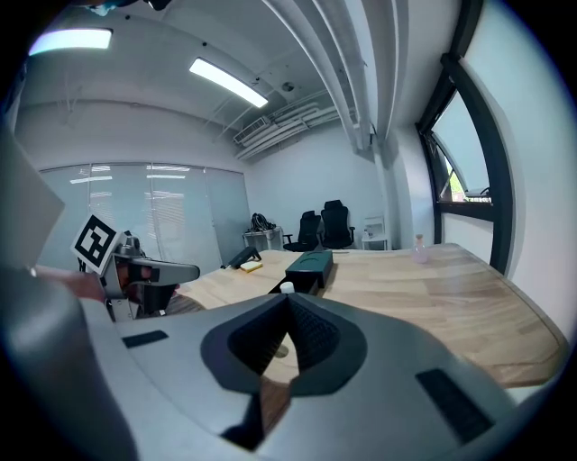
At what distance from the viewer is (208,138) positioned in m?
2.591

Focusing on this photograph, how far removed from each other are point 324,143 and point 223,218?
2741 mm

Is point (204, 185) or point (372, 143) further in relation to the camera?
point (204, 185)

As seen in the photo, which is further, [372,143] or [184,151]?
[184,151]

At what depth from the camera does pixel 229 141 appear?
306.5 centimetres

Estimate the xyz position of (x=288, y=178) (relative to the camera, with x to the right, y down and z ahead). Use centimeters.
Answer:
(-1.3, -113.1, 303.3)

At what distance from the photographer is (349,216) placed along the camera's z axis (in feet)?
8.225

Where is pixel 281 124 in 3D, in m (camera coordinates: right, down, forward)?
(-0.139, -2.083, 2.364)

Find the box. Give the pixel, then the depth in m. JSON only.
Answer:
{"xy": [312, 263], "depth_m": 0.549}

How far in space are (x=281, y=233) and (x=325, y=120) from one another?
2.630m

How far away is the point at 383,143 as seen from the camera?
181.4 centimetres

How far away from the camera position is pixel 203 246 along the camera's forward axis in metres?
2.489

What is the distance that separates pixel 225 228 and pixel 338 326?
3241mm

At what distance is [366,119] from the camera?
1.188 meters

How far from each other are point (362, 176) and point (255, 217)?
2.331m

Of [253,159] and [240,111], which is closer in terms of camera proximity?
[240,111]

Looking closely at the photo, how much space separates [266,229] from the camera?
9.664ft

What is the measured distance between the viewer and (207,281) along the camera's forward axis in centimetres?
67.4
